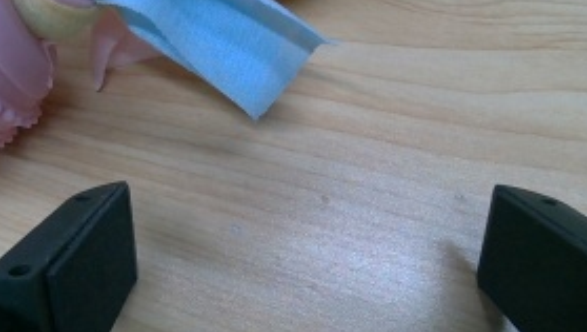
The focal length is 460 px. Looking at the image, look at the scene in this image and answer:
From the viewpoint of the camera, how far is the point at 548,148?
0.397 feet

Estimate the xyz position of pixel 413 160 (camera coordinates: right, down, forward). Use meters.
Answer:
(0.030, -0.001, 0.117)

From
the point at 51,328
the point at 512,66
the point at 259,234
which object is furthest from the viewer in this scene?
the point at 512,66

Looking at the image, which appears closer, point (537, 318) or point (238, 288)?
point (537, 318)

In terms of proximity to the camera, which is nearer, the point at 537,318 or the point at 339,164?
the point at 537,318

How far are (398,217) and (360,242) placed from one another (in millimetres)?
11

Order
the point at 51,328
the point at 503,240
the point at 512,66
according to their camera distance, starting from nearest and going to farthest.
1. the point at 51,328
2. the point at 503,240
3. the point at 512,66

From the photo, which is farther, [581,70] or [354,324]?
[581,70]

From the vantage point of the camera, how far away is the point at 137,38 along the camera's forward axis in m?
0.120

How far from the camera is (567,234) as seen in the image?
0.071 metres

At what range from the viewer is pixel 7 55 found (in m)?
0.088

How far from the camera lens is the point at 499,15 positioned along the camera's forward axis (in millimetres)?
146

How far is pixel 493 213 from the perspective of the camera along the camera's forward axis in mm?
86

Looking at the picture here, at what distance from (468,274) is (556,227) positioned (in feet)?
0.107

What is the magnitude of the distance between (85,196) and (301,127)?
0.194ft

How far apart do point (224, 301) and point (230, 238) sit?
1.5cm

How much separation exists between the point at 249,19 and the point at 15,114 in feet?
0.182

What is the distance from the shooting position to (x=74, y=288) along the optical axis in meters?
0.063

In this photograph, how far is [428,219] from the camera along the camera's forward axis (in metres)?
0.108

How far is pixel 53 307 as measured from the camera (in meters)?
0.058

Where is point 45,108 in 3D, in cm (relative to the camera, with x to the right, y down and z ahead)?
(-6.7, -1.6, 12.1)

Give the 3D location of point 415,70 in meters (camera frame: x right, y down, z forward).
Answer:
(0.034, -0.027, 0.133)
